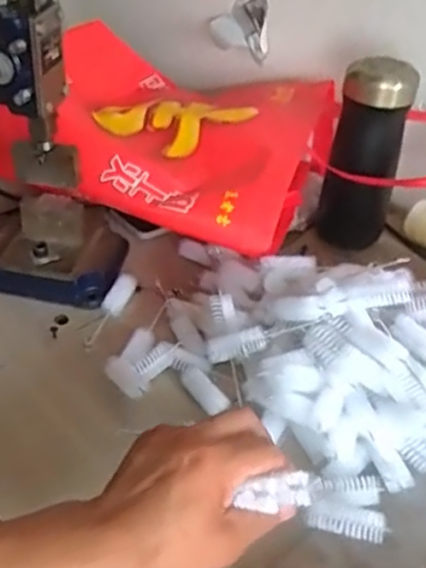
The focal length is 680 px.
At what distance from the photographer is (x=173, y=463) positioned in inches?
15.99

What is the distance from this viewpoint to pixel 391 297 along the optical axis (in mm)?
558

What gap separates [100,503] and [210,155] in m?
0.424

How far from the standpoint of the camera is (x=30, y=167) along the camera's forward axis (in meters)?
0.629

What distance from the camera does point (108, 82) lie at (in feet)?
2.984

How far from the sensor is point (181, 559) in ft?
1.282

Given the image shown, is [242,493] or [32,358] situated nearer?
[242,493]

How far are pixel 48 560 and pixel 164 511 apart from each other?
0.231 ft

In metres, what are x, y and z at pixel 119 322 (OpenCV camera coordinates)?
(-0.091, 0.037, 0.653)

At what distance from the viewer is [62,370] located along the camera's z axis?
1.949 feet

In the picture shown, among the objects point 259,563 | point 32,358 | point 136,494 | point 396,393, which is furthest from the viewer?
point 32,358

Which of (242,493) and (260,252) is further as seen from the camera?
(260,252)

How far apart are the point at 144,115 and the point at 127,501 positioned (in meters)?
0.518

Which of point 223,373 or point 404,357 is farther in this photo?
point 223,373

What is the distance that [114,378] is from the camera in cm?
57.5

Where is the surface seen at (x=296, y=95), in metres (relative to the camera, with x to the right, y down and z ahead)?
(0.103, -0.237, 0.855)

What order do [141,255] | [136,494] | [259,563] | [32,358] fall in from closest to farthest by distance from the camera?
[136,494] → [259,563] → [32,358] → [141,255]

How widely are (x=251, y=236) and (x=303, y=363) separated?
154mm

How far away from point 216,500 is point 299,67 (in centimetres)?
70.1

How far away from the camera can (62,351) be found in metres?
0.619

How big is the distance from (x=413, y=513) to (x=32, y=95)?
0.447 m

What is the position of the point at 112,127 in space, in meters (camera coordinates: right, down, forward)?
(-0.121, -0.189, 0.799)

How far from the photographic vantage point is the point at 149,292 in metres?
0.705
